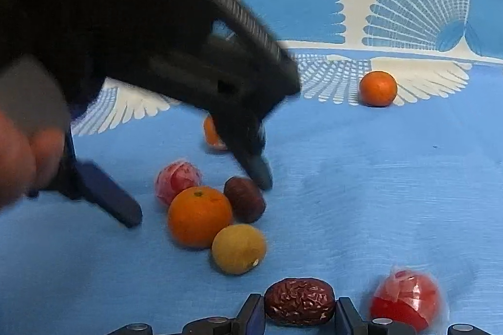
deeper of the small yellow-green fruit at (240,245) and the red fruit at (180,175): The red fruit.
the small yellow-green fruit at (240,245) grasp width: 28 mm.
